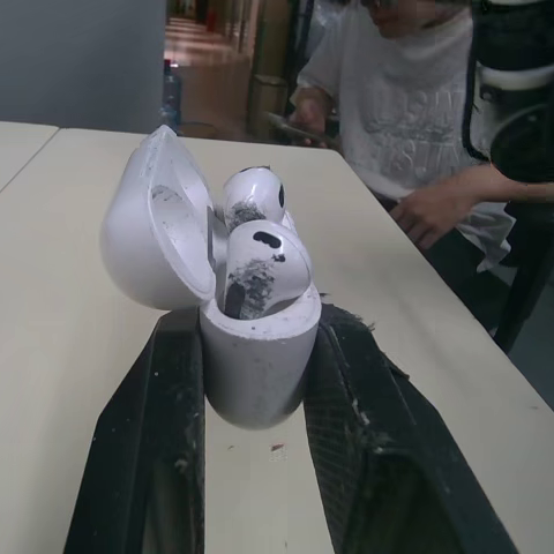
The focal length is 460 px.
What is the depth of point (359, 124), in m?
0.98
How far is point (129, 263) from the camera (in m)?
0.07
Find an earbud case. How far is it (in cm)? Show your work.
Location: (169, 224)
Opposite edges: (118, 188), (301, 388)
Span in the image = sqrt((301 - 118)**2 + (388 - 188)**2) = 271 px
Physical span ~ 4.6 cm
Depth = focal length * physical span / span in the image = 460 * 4.6 / 271 = 7.8 cm
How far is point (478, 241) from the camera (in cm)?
92.8
